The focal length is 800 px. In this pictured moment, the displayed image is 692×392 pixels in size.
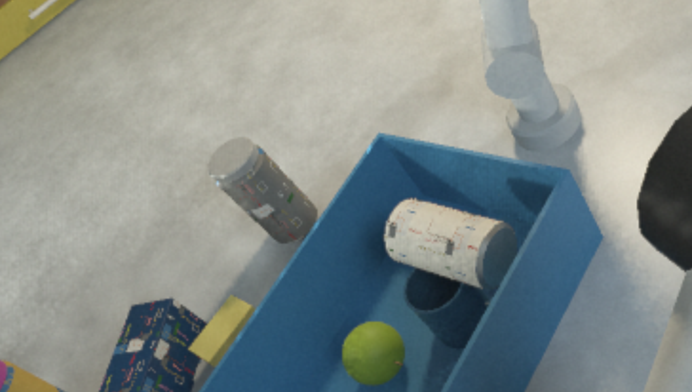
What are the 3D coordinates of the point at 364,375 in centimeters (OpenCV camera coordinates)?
(2.1, 18.4, 83.0)

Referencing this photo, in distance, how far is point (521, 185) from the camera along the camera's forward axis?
829 mm

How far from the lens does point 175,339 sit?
3.320 feet

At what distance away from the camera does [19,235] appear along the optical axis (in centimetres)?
144.5

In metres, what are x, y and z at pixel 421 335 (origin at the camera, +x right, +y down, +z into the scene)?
(0.084, 0.154, 0.879)

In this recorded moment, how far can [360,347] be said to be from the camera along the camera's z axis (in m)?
0.829

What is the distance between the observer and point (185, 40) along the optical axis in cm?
158.8

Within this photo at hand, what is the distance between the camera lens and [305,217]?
1065mm

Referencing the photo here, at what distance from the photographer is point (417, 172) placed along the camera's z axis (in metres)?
0.958

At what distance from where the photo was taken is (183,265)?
117.5cm

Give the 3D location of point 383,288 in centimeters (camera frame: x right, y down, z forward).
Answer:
(4.6, 10.8, 95.1)

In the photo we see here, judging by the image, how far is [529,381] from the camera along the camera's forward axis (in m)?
0.775
